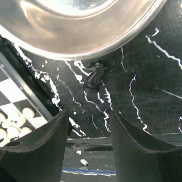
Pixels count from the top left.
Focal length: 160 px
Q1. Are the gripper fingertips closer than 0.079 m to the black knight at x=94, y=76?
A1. yes

